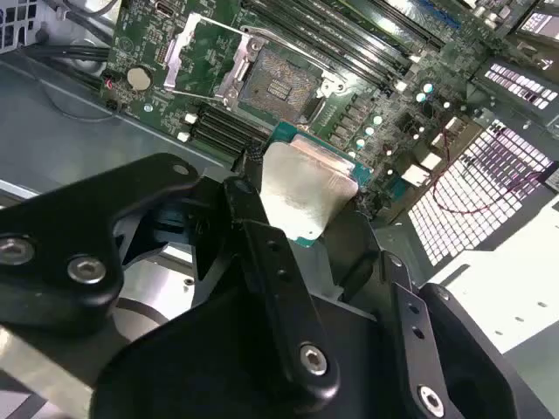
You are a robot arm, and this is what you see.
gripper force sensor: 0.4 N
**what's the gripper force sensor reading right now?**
the gripper force sensor reads 0.4 N.

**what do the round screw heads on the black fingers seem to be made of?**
shiny metal

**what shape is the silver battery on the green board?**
it's round and flat like a coin.

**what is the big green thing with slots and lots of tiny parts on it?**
it's a computer motherboard.

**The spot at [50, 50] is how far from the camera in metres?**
roughly 0.298 meters

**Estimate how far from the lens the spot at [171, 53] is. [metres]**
roughly 0.247 meters

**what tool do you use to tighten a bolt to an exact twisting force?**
a torque wrench

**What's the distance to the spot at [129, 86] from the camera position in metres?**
roughly 0.309 meters

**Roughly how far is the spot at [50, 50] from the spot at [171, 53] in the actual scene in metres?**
roughly 0.136 meters

